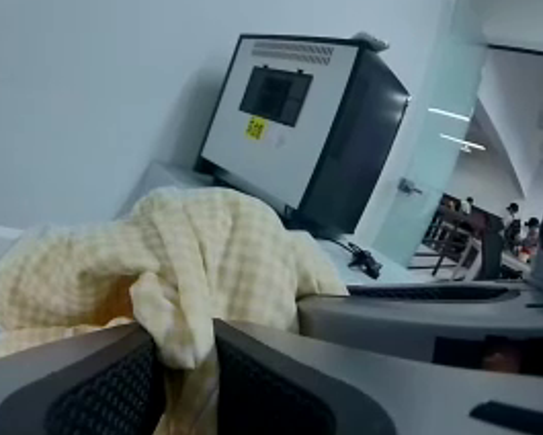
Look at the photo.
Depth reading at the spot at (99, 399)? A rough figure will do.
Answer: 0.07 m.
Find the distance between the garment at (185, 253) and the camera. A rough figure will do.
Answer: 0.11 m.
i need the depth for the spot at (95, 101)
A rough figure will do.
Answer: 0.77 m.
